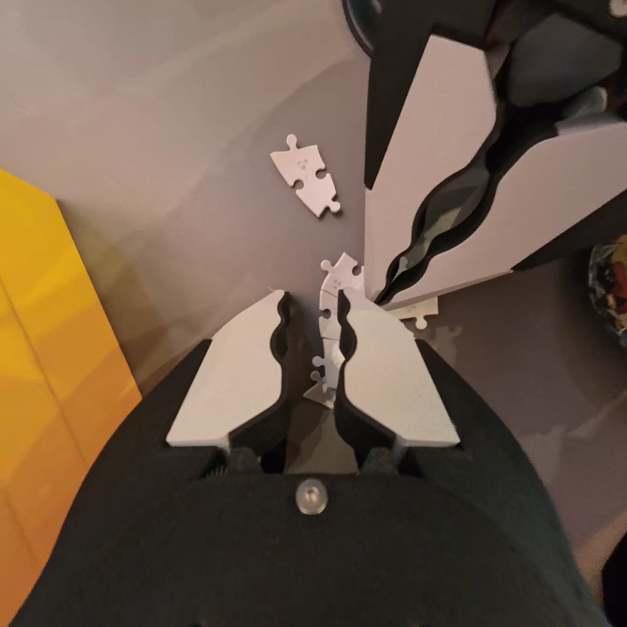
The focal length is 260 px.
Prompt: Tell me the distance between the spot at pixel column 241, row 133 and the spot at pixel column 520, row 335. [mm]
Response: 196

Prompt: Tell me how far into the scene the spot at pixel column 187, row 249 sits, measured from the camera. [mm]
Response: 143

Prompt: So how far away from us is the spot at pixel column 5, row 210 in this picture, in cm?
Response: 10.3

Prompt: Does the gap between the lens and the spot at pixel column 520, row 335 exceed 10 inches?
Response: nope

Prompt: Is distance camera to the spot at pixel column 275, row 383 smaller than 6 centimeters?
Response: nope

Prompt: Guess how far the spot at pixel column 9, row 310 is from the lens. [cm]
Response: 9.0

